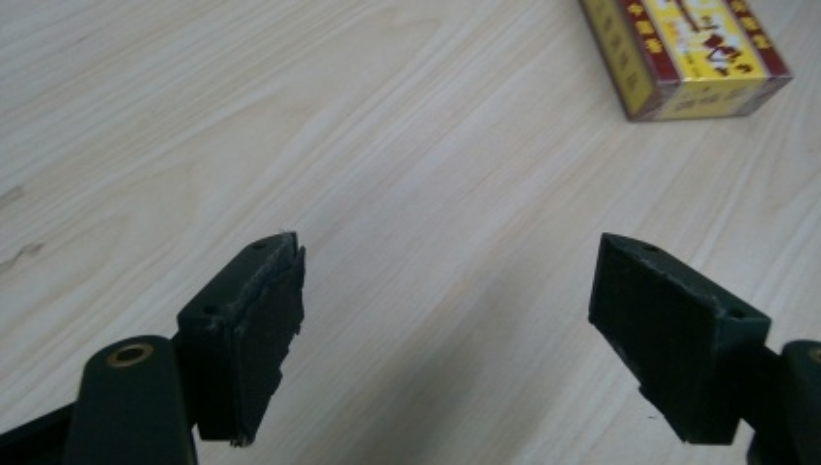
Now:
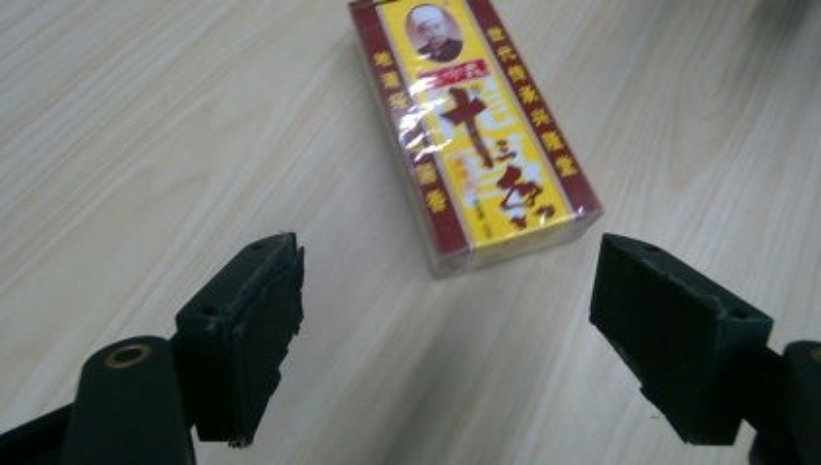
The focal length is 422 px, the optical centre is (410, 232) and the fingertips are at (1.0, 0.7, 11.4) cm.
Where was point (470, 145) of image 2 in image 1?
[679, 15]
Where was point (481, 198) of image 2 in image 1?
[690, 50]
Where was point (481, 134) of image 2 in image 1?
[688, 9]
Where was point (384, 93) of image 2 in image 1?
out of view
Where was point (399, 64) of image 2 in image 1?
out of view
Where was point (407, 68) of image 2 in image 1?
out of view
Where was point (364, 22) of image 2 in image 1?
out of view
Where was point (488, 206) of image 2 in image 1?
[696, 56]
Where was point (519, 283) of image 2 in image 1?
[688, 151]
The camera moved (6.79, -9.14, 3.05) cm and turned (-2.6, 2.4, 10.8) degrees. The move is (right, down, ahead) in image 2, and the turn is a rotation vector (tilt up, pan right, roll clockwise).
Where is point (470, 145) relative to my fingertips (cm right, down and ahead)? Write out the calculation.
Same point in image 1: (679, 15)
Lens distortion: small
Without the rotation = (679, 15) rotated by (2.6, -2.4, -10.8) degrees = (615, -50)
Disparity in y = -50 - 145 = -195 px
Pixels from centre = -50 - 232 = -282 px
Depth = (focal length * move down - pixels from centre * move ahead) / disparity = (422 * (-9.14) - (-282) * 3.05) / (-195) = (-3857.08 - (-860.1)) / (-195) = -2996.98 / (-195) = 15.4 cm
Right of the camera = (x - centre x) * depth / focal length = (470 - 410) * 15.4 / 422 = 2.2 cm
Down from the camera = (y - centre y) * depth / focal length = (145 - 232) * 15.4 / 422 = -3.2 cm
Offset = (right, down, depth) - fingertips = (2.2, -3.2, 15.4) - (1.0, 0.7, 11.4) = (1.2, -3.9, 4.0) cm
Between the fingers? no
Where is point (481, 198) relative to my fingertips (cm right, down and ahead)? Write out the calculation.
Same point in image 1: (690, 50)
Lens distortion: small
Without the rotation = (690, 50) rotated by (2.6, -2.4, -10.8) degrees = (631, -16)
Disparity in y = -16 - 198 = -214 px
Pixels from centre = -16 - 232 = -248 px
Depth = (focal length * move down - pixels from centre * move ahead) / disparity = (422 * (-9.14) - (-248) * 3.05) / (-214) = (-3857.08 - (-756.4)) / (-214) = -3100.68 / (-214) = 14.5 cm
Right of the camera = (x - centre x) * depth / focal length = (481 - 410) * 14.5 / 422 = 2.4 cm
Down from the camera = (y - centre y) * depth / focal length = (198 - 232) * 14.5 / 422 = -1.2 cm
Offset = (right, down, depth) - fingertips = (2.4, -1.2, 14.5) - (1.0, 0.7, 11.4) = (1.4, -1.9, 3.1) cm
Between the fingers? no
